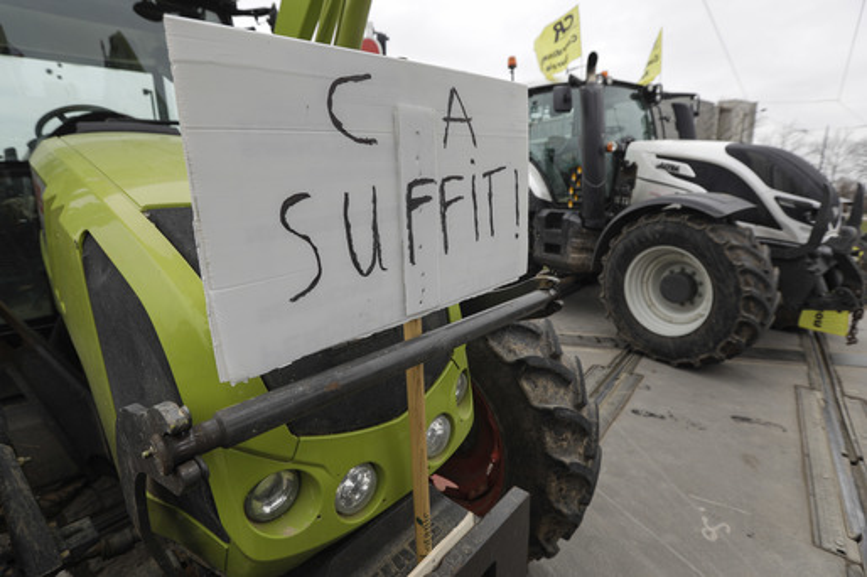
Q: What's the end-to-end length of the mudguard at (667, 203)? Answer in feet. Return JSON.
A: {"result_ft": 3.7}
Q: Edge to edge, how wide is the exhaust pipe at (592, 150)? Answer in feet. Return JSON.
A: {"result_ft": 0.7}
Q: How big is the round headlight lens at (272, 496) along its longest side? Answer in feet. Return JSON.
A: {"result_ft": 0.5}
